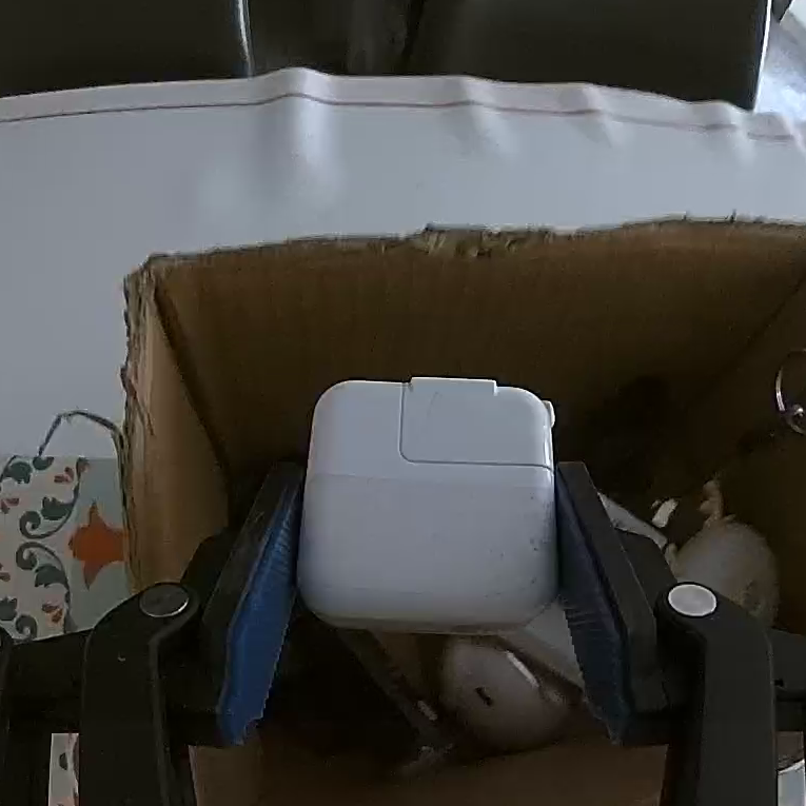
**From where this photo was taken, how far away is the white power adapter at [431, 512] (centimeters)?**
10 centimeters.

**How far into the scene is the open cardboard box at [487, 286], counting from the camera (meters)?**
0.18 meters.

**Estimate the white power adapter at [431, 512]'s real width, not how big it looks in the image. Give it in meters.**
0.04 meters.

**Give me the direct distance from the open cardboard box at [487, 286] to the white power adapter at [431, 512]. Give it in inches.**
4 inches.

